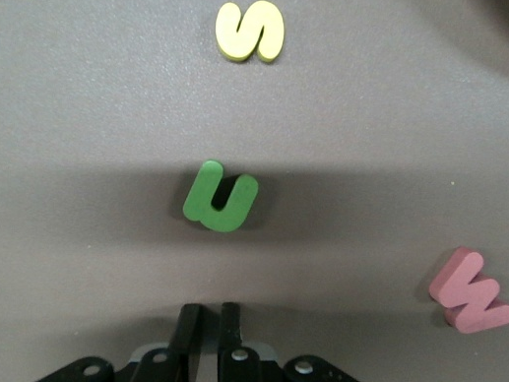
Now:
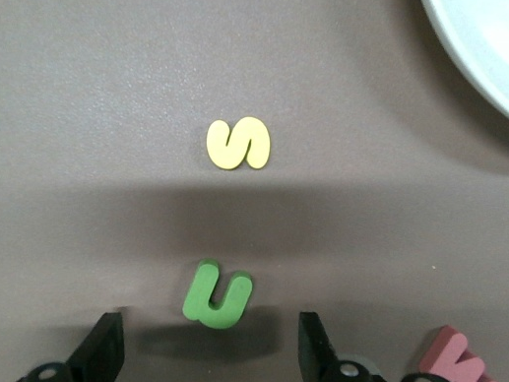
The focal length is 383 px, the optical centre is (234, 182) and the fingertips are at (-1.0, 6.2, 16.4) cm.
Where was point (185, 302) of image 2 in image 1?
[186, 202]
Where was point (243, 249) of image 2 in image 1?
[250, 151]
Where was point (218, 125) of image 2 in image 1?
[228, 8]
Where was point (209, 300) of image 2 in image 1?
[211, 201]
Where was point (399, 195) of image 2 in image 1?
[420, 103]
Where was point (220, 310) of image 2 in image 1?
[222, 211]
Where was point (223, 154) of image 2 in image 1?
[233, 41]
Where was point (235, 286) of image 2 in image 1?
[240, 186]
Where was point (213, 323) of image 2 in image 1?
[215, 225]
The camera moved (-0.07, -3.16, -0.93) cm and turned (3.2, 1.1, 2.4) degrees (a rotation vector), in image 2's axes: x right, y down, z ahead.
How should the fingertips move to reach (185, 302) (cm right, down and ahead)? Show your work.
Same point in image 1: (186, 202)
Lens distortion: small
With the camera's turn undone = (186, 202) rotated by (-3.2, -1.1, -2.4) degrees = (180, 226)
Parallax in y = 226 − 302 = -76 px
Pixels from centre = 226 − 182 = 44 px
Depth = (focal length × move down − pixels from centre × move ahead) ÷ parallax = (383 × (-3.16) − 44 × (-0.93)) ÷ (-76) = (-1210.28 − (-40.92)) ÷ (-76) = -1169.36 ÷ (-76) = 15.4 cm
Right of the camera = (x − centre x) × depth ÷ focal length = (185 − 234) × 15.4 ÷ 383 = -2.0 cm
Down from the camera = (y − centre y) × depth ÷ focal length = (302 − 182) × 15.4 ÷ 383 = 4.8 cm
Offset = (right, down, depth) − fingertips = (-2.0, 4.8, 15.4) − (-1.0, 6.2, 16.4) = (-1.0, -1.4, -1.0) cm
Between the fingers? maybe
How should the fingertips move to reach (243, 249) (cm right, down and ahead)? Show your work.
Same point in image 1: (250, 151)
Lens distortion: small
With the camera's turn undone = (250, 151) rotated by (-3.2, -1.1, -2.4) degrees = (242, 172)
Parallax in y = 172 − 249 = -77 px
Pixels from centre = 172 − 182 = -10 px
Depth = (focal length × move down − pixels from centre × move ahead) ÷ parallax = (383 × (-3.16) − (-10) × (-0.93)) ÷ (-77) = (-1210.28 − 9.3) ÷ (-77) = -1219.58 ÷ (-77) = 15.8 cm
Right of the camera = (x − centre x) × depth ÷ focal length = (243 − 234) × 15.8 ÷ 383 = 0.4 cm
Down from the camera = (y − centre y) × depth ÷ focal length = (249 − 182) × 15.8 ÷ 383 = 2.8 cm
Offset = (right, down, depth) − fingertips = (0.4, 2.8, 15.8) − (-1.0, 6.2, 16.4) = (1.4, -3.4, -0.6) cm
Between the fingers? no
